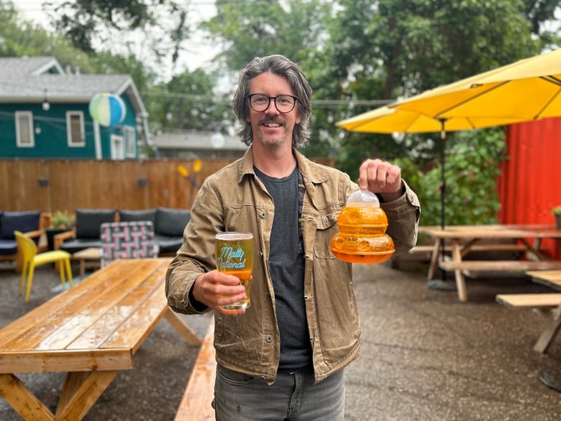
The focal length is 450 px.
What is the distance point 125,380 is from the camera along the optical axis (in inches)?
141

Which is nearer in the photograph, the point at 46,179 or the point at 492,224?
the point at 492,224

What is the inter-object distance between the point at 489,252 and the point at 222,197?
20.7 ft

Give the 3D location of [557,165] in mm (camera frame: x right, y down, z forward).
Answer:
(3929, -633, 6402)

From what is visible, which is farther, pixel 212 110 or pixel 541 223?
pixel 212 110

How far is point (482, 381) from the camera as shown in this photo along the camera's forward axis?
3.39 metres

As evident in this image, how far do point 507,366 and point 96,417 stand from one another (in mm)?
3142

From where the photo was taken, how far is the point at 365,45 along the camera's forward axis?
423 inches

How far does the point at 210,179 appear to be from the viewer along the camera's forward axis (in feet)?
4.43

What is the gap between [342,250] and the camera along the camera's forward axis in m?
1.24

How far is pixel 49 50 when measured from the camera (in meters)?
34.4

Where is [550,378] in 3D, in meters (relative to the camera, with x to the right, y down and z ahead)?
(1.99, 1.24, 3.31)

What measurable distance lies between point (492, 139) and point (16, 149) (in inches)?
612

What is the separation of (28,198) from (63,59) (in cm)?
2896

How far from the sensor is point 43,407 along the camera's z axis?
2359 mm

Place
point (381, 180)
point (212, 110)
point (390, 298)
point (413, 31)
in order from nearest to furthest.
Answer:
point (381, 180) → point (390, 298) → point (413, 31) → point (212, 110)

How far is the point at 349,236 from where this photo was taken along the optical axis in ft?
4.11

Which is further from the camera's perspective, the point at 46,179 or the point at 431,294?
the point at 46,179

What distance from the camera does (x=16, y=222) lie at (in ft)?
26.4

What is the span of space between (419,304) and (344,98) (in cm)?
759

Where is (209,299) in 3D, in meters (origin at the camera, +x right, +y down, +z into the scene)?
(-0.17, 0.21, 1.08)

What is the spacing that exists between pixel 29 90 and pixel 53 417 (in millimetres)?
15548

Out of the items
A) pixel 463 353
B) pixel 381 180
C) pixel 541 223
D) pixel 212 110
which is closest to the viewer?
pixel 381 180
